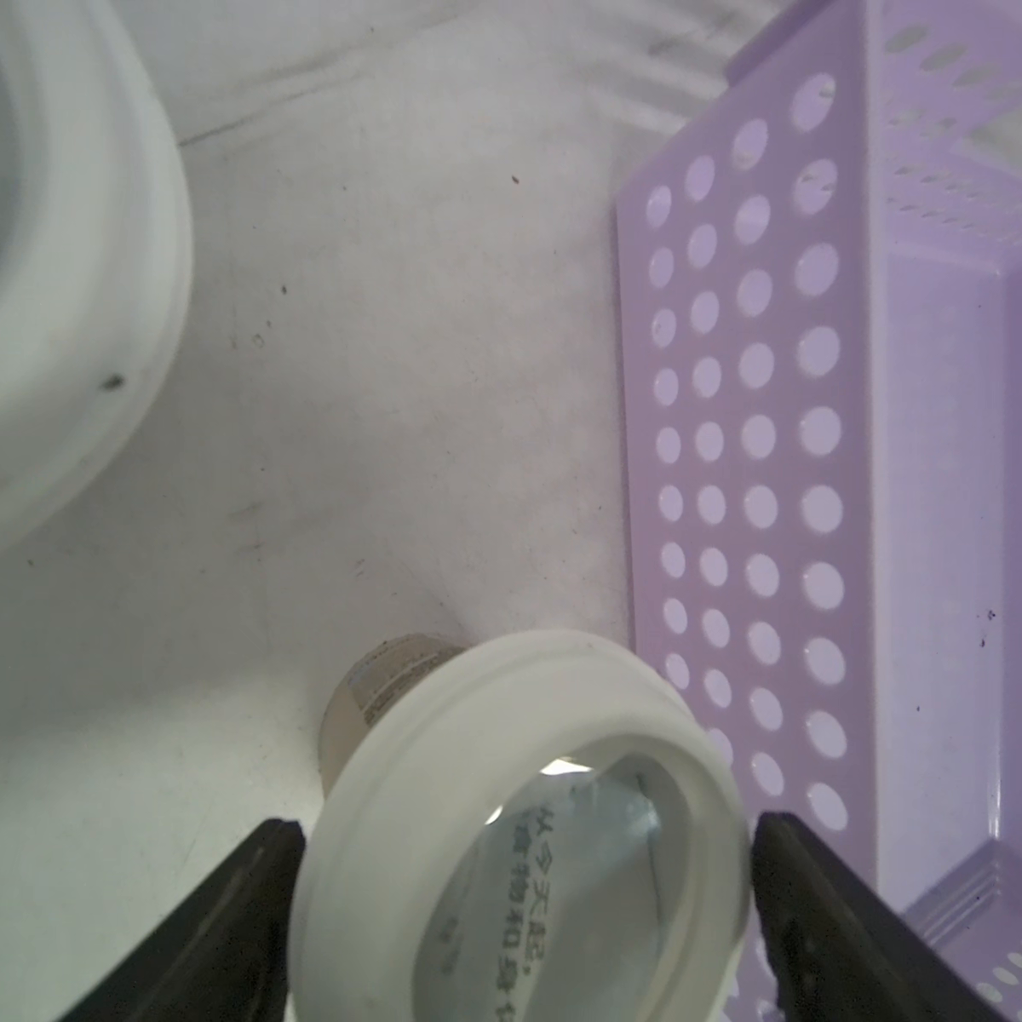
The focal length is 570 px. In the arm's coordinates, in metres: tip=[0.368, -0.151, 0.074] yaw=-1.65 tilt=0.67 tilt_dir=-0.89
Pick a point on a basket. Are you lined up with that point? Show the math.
Basket: at (732, 401)
Going straight down, the gripper lands at: (400, 725)
Gap right in the picture: about 0.063 m
Gap up in the picture: about 0.073 m
Picture right, in the arm's axes = (cos(yaw), sin(yaw)) = (cos(-1.65), sin(-1.65)) = (-0.079, -0.997)
Picture up, in the arm's axes = (-sin(yaw), cos(yaw)) = (0.997, -0.079)
Move = gap right * picture right + gap up * picture up = 0.063 * (-0.079, -0.997) + 0.073 * (0.997, -0.079) = (0.068, -0.069) m
New position = tip + move = (0.368, -0.151) + (0.068, -0.069) = (0.436, -0.220) m
Length of the move = sqrt(0.068^2 + (-0.069)^2) = 0.097 m
Lined up (within 0.02 m)? 0.097 >= 0.02, so no
